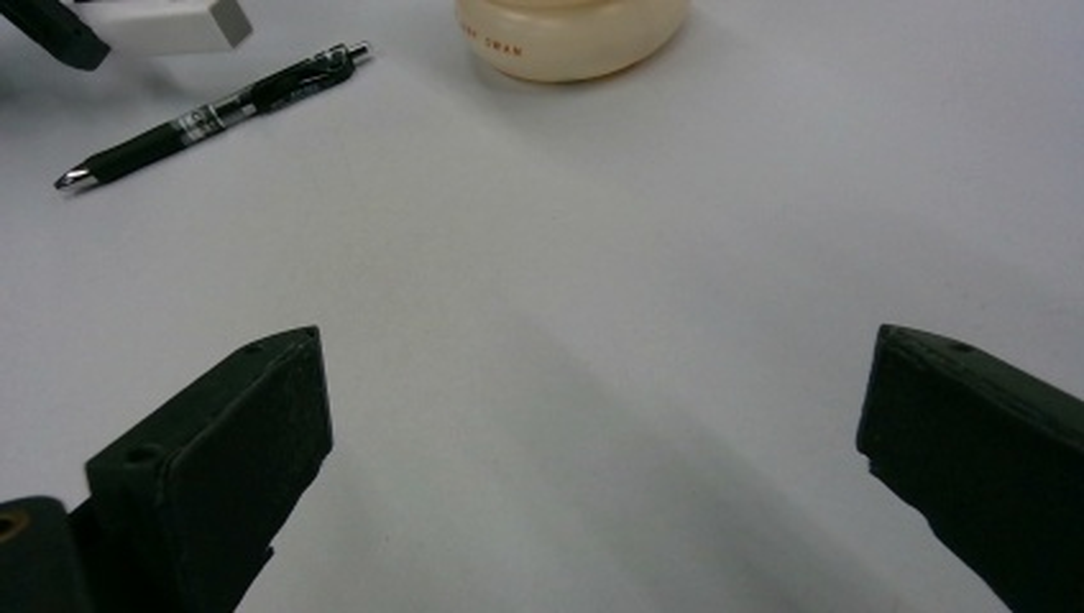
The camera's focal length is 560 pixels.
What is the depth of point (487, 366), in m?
0.162
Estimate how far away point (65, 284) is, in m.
0.210
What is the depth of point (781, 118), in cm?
20.4
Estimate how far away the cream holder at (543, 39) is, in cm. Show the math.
Physical size ~ 7.7 cm
Edge pixels: (471, 40), (663, 40)
Size in pixels = 663 - 471 = 192 px
Distance = focal length * physical size / size in pixels = 560 * 7.7 / 192 = 22.5 cm
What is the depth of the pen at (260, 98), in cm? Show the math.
Physical size ~ 14.5 cm
Edge pixels: (61, 188), (369, 50)
Size in pixels = sqrt((369 - 61)**2 + (188 - 50)**2) = 338 px
Distance = focal length * physical size / size in pixels = 560 * 14.5 / 338 = 24.0 cm
